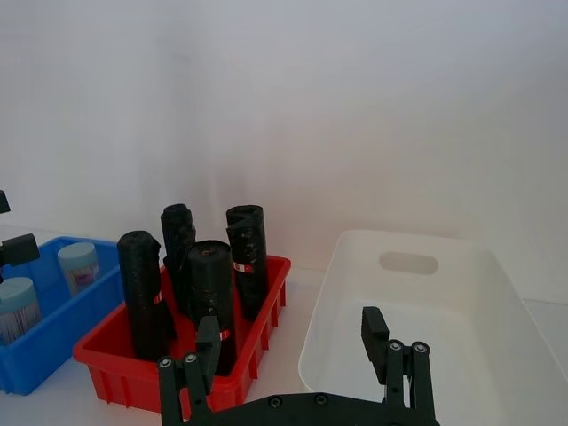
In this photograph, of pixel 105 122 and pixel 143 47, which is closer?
pixel 143 47

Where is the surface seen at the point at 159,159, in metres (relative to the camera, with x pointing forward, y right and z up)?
(0.623, -0.220, 0.097)

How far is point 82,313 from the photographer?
0.437m

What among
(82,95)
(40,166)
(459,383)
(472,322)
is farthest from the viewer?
(40,166)

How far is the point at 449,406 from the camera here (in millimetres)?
357

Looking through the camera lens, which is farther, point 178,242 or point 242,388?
point 178,242

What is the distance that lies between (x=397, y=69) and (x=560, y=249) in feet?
1.129

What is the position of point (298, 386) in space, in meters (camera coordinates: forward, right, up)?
(0.391, 0.018, -0.195)

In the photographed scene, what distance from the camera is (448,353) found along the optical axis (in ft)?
1.381

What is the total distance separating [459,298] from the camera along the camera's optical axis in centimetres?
47.5

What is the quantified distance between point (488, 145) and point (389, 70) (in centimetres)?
16.8

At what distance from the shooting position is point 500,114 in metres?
0.451

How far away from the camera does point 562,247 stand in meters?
0.489

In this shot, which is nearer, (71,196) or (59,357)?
(59,357)

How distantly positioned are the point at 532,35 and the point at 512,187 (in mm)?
190

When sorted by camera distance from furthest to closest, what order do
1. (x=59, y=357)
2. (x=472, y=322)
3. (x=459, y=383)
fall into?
(x=472, y=322) > (x=59, y=357) > (x=459, y=383)

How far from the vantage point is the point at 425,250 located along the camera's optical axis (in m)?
0.480

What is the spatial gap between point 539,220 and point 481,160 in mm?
120

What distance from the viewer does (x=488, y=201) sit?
0.494 meters

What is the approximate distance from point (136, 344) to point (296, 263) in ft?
0.998

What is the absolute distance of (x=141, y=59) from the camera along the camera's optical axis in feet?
1.840

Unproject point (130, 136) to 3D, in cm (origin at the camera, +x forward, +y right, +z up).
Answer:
(62.0, -27.2, 13.8)

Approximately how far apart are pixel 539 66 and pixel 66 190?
0.817 meters
